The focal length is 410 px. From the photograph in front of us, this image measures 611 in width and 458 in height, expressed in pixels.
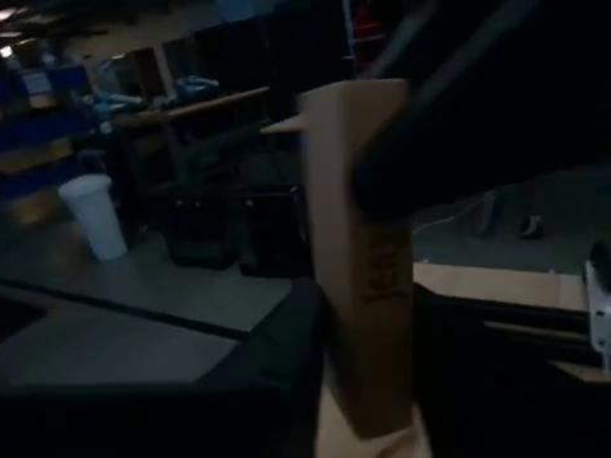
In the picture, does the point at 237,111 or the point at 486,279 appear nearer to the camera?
the point at 486,279

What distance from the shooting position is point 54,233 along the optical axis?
4281 millimetres

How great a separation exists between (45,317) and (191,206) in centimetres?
114.6

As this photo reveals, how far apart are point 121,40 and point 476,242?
11.219 ft

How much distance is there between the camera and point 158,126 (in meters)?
3.344

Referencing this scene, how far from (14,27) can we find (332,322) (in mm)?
4634

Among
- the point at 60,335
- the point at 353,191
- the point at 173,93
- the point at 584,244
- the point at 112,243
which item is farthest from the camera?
the point at 173,93

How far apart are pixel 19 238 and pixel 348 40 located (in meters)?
3.639

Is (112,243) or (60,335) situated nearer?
(60,335)

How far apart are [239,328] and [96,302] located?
118.8 centimetres

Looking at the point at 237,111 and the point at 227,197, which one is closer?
the point at 227,197

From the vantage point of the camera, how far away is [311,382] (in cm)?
7.1

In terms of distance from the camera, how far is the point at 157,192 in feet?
9.506

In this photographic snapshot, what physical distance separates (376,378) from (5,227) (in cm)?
495.3

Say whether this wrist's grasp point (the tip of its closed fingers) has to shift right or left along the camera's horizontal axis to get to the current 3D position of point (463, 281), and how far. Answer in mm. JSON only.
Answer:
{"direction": "right", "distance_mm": 217}

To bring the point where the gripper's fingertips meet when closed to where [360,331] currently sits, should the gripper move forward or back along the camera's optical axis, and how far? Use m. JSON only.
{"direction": "back", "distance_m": 0.021}

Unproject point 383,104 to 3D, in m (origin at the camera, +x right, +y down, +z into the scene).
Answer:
(0.015, -0.023, 0.077)

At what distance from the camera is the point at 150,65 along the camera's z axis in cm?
366.2

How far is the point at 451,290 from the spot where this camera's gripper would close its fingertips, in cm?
51.5

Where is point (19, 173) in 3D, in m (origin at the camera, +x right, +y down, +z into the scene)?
(-2.671, -0.518, 4.024)

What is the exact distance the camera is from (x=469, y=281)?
0.592 meters

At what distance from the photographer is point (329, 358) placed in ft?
0.327

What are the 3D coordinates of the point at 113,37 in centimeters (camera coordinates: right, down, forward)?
(-166.7, -167.3, 370.7)

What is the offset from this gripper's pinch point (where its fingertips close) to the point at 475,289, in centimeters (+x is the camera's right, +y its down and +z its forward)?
(22.5, 6.6, 46.3)

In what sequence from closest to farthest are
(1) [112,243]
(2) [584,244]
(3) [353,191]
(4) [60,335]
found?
1. (3) [353,191]
2. (2) [584,244]
3. (4) [60,335]
4. (1) [112,243]

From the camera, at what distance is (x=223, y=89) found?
360.7cm

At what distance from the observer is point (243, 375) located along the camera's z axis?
0.198ft
